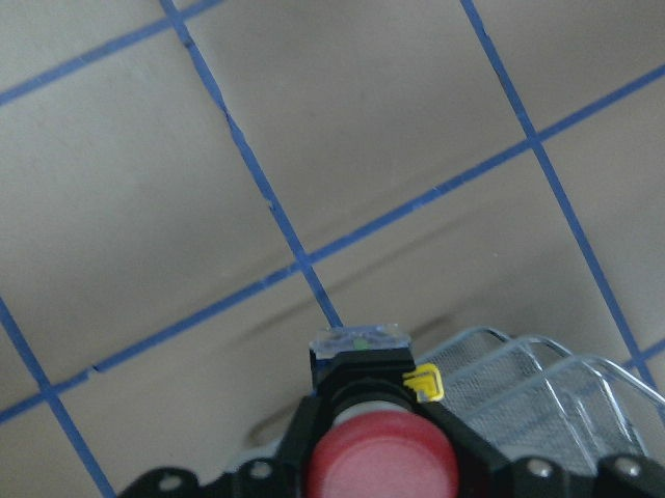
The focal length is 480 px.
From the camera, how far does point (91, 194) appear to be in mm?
408

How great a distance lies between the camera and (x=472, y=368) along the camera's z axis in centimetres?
43.8

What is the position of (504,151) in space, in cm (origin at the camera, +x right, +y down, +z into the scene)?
(15.6, -9.0, 44.5)

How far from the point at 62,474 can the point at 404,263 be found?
0.347 m

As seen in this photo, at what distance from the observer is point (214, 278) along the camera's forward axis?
1.376 ft

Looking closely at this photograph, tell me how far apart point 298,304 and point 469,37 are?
287 mm

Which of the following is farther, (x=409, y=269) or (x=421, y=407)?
(x=409, y=269)

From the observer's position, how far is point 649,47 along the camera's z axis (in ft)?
1.503

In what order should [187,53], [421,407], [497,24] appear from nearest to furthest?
[421,407] → [187,53] → [497,24]

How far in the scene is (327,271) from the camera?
16.92 inches

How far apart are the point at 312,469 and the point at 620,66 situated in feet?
1.613

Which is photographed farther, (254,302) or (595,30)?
(595,30)

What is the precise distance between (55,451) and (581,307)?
487mm

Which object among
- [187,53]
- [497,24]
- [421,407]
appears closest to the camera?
[421,407]

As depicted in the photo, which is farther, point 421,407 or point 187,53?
point 187,53

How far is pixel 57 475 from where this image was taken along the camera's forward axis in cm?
40.9

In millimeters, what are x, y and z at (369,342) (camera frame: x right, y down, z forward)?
(14, 37, 192)

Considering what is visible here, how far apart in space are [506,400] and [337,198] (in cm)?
24.1

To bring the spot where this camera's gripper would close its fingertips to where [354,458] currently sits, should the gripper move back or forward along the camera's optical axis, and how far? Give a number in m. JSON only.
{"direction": "back", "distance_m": 0.043}

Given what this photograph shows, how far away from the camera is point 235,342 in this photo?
1.386 feet

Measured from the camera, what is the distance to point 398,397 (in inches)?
6.04

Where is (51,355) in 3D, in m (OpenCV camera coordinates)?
(-0.239, 0.090, 0.407)

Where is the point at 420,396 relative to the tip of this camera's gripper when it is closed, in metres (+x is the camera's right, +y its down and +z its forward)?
(0.019, -0.005, 0.011)

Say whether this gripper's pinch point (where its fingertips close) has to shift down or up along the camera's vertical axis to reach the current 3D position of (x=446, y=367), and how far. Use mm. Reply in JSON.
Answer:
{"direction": "down", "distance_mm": 50}

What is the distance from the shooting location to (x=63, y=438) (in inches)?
16.12

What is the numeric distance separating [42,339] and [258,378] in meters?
0.184

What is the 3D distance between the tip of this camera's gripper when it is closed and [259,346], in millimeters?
277
